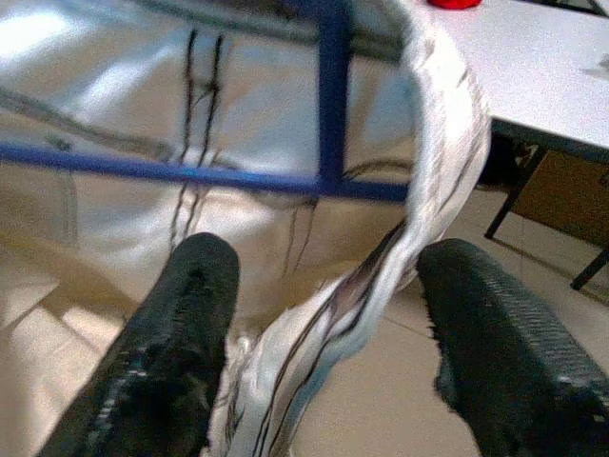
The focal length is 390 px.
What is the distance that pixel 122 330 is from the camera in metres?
0.06

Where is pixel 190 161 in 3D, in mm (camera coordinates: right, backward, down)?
(-46, -155, -24)

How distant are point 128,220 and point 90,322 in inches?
3.73

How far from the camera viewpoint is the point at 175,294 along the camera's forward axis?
0.07 m

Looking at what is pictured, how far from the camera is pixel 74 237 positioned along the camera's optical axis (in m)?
0.17

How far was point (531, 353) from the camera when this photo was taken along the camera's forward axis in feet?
0.19

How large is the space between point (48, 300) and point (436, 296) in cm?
21.5

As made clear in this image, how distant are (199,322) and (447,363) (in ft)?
0.17

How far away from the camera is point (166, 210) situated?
15.0cm

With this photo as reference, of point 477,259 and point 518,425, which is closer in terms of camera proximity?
point 518,425

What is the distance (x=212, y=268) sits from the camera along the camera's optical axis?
0.08 metres

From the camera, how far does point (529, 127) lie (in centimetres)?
43.1

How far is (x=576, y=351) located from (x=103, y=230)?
0.550ft

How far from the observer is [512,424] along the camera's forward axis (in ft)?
0.20

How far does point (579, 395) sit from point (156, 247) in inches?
5.93

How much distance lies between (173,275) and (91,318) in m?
0.18

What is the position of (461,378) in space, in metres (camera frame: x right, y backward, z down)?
(0.030, -0.073, 0.031)

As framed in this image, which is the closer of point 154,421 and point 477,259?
point 154,421

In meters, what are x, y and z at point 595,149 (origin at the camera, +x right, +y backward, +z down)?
(0.319, -0.415, -0.077)

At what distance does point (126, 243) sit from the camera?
0.17m

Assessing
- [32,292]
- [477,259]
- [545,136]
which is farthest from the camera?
[545,136]

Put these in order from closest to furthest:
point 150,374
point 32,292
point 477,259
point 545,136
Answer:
point 150,374, point 477,259, point 32,292, point 545,136

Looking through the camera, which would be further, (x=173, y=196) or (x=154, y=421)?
(x=173, y=196)
